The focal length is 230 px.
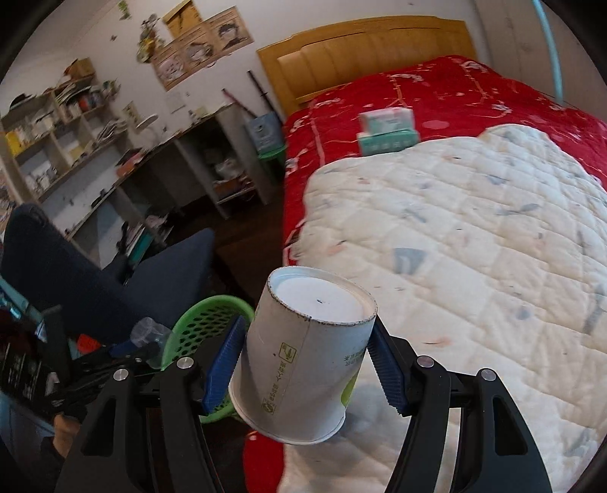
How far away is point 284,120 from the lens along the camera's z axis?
1573 mm

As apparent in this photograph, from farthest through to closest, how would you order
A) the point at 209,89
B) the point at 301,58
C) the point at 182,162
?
the point at 182,162 → the point at 209,89 → the point at 301,58

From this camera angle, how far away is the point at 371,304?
0.348 feet

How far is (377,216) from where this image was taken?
330 millimetres

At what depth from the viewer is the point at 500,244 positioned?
9.02 inches

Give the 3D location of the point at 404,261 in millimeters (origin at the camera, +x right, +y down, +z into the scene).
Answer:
(120, 4, 257)

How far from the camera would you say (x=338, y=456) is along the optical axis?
0.504ft

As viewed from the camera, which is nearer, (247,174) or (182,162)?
(247,174)

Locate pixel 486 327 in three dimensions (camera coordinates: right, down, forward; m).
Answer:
(0.183, 0.070, 0.170)

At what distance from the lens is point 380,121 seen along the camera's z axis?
0.473 metres

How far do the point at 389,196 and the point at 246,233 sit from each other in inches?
49.56

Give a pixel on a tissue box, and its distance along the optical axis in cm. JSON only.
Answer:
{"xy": [387, 133], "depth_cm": 49.4}

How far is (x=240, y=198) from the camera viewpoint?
166.0cm

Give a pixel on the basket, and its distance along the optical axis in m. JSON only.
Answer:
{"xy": [201, 322], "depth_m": 0.499}

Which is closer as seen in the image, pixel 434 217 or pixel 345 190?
pixel 434 217

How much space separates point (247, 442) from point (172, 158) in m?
2.218

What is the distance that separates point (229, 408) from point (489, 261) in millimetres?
425

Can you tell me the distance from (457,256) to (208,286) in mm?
634

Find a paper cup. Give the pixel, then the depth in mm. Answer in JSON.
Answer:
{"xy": [300, 364], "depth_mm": 86}

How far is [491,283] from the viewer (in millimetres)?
203

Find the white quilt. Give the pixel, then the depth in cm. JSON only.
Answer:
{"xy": [474, 247], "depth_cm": 24.3}
